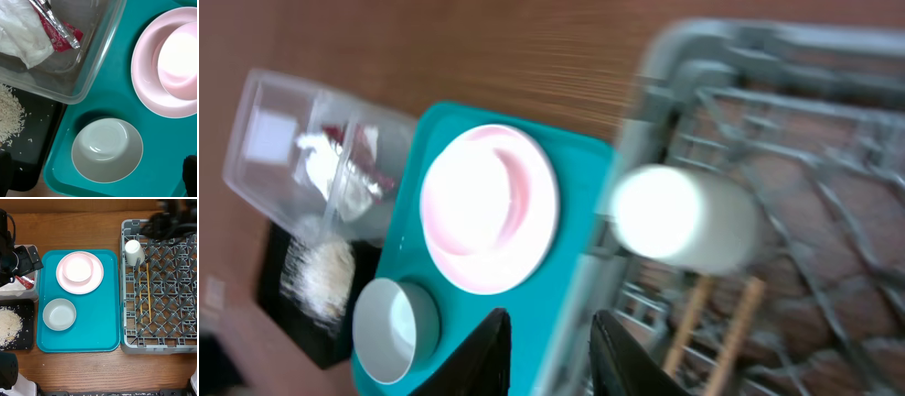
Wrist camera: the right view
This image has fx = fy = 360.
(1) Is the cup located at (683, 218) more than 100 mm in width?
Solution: no
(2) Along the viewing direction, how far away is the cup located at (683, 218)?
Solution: 0.204 m
